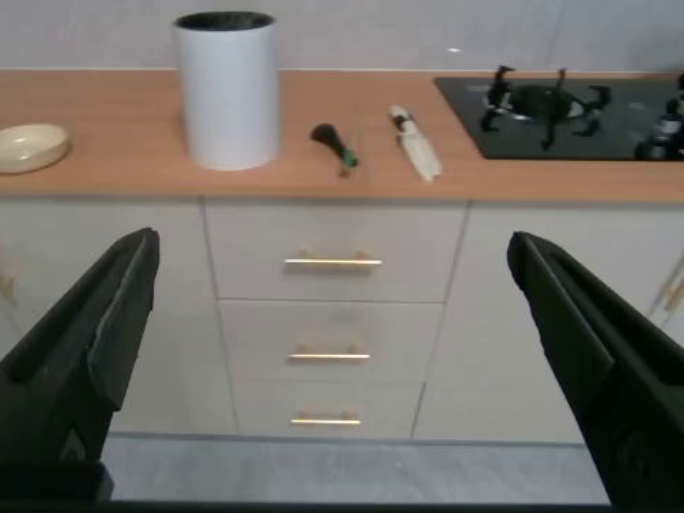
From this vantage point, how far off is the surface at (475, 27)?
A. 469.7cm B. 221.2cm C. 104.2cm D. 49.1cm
C
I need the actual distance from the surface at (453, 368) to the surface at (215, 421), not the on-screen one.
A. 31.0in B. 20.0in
B
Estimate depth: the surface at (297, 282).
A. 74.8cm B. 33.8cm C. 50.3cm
A
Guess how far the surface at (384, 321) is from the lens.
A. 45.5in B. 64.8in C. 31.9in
C
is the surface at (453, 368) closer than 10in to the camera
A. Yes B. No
B
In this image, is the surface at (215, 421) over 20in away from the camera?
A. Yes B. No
A
